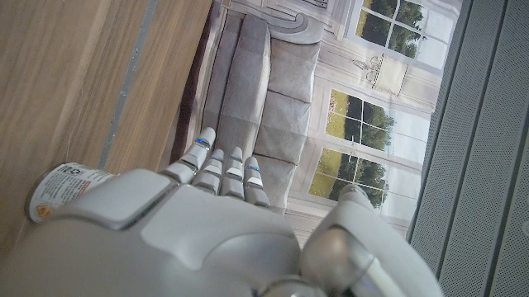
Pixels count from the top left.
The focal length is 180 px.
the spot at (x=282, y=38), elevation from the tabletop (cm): 23
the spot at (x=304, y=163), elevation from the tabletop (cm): 41
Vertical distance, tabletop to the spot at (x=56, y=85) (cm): 0
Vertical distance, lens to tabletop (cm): 17
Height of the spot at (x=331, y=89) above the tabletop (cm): 43
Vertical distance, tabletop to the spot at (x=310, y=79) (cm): 36
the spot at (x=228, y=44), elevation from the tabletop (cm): 8
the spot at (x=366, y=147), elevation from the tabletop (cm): 59
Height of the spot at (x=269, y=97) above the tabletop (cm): 24
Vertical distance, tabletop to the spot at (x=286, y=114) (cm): 30
